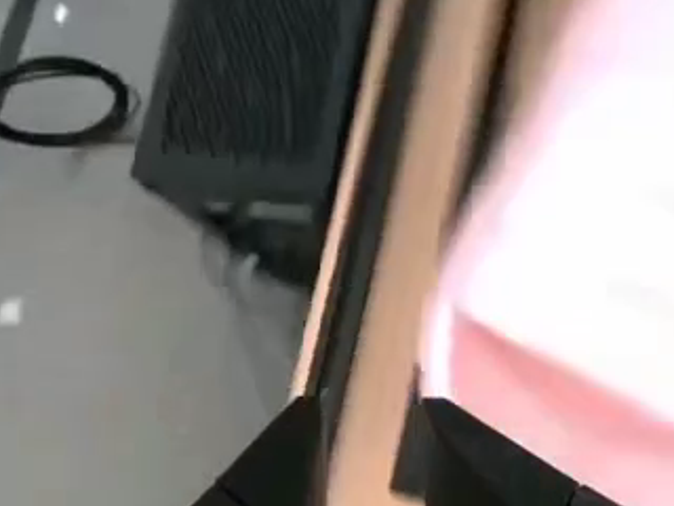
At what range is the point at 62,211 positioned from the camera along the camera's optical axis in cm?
142.6

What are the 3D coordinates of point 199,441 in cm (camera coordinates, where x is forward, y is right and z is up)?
(123.2, -25.6, -35.0)

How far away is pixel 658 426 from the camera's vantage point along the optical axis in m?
0.180

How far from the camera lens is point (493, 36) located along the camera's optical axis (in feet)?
1.452

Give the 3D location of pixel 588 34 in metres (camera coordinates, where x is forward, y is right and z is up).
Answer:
(0.226, 0.080, 0.069)

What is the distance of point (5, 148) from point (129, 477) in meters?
0.784

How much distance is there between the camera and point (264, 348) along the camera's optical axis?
1.260 m

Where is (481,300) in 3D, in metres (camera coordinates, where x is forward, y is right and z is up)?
(0.187, 0.039, -0.013)

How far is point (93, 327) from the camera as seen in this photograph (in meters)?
1.337

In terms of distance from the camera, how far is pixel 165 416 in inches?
49.51

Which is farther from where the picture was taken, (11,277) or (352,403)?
(11,277)

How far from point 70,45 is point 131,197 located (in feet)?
1.317

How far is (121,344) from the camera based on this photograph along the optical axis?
4.313 feet

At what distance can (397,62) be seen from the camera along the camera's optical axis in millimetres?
448

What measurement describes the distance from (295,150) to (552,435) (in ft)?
2.090

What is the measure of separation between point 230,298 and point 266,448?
1.235 metres

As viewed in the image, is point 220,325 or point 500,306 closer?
point 500,306

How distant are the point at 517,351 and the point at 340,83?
0.663 metres

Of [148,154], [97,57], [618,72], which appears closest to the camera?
[618,72]

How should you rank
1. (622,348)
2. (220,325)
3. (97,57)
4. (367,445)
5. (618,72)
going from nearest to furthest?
(622,348), (618,72), (367,445), (220,325), (97,57)

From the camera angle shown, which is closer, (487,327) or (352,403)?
(487,327)

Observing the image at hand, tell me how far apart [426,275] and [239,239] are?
0.645m

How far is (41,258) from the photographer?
1.403 meters
